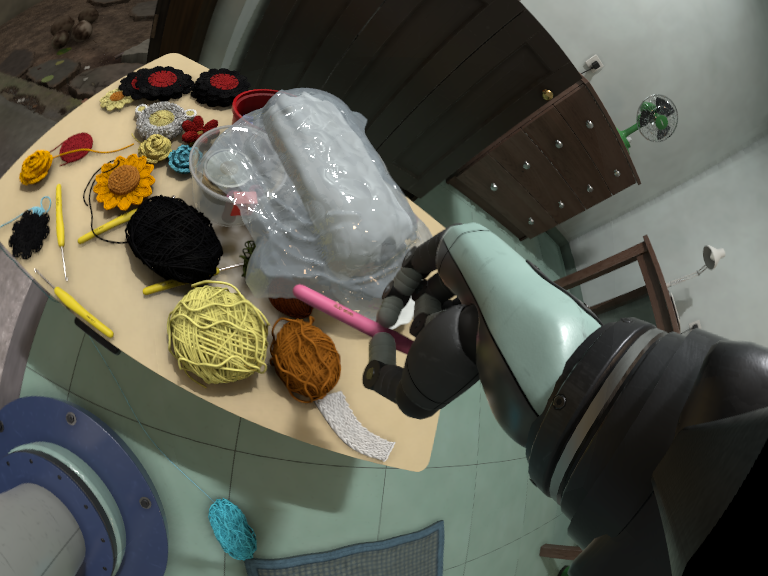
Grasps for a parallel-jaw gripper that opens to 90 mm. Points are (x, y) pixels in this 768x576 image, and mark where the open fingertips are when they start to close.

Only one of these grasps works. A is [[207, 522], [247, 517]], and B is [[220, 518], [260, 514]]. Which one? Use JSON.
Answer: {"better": "A", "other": "finger_hits_object"}

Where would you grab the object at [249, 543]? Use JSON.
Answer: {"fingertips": [[212, 535], [251, 526]]}

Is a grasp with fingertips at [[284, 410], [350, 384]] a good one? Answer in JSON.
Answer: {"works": false, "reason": "slips"}

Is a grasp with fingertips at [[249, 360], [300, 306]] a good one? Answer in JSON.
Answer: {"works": false, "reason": "blocked"}

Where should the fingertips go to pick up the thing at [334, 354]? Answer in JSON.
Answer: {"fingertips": [[268, 348], [341, 378]]}

